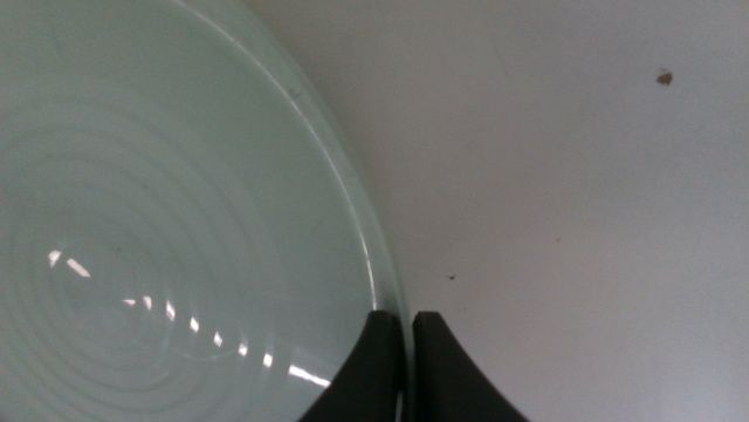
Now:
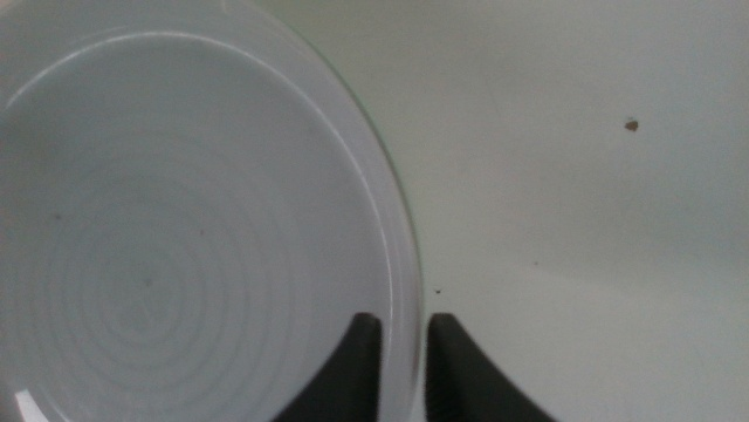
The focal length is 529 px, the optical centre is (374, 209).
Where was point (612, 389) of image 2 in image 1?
[641, 355]
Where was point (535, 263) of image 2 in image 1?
[557, 239]
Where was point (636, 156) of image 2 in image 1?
[669, 114]
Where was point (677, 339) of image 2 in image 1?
[708, 302]
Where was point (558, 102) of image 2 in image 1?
[578, 57]
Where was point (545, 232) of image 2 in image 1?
[567, 207]
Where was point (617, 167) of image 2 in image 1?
[647, 128]
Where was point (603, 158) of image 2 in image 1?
[631, 120]
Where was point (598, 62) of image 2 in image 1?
[625, 3]
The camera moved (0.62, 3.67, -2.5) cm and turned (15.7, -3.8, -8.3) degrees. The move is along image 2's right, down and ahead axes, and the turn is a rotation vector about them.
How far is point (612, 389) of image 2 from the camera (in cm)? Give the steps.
Match in image 1: (641, 355)
Lens distortion: small
With the camera's turn undone = (641, 355) rotated by (-15.7, 3.8, 8.3) degrees = (688, 588)
Shift in y = 588 − 389 = 199 px
Pixels from centre = 588 − 209 = 379 px
Depth = (focal length × move down − pixels from centre × move ahead) / shift = (529 × 3.67 − 379 × (-2.5)) / 199 = (1941.43 − (-947.5)) / 199 = 2888.93 / 199 = 14.5 cm
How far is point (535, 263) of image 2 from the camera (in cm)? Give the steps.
Match in image 1: (557, 239)
Lens distortion: small
With the camera's turn undone = (557, 239) rotated by (-15.7, 3.8, 8.3) degrees = (593, 425)
Shift in y = 425 − 263 = 162 px
Pixels from centre = 425 − 209 = 216 px
Depth = (focal length × move down − pixels from centre × move ahead) / shift = (529 × 3.67 − 216 × (-2.5)) / 162 = (1941.43 − (-540)) / 162 = 2481.43 / 162 = 15.3 cm
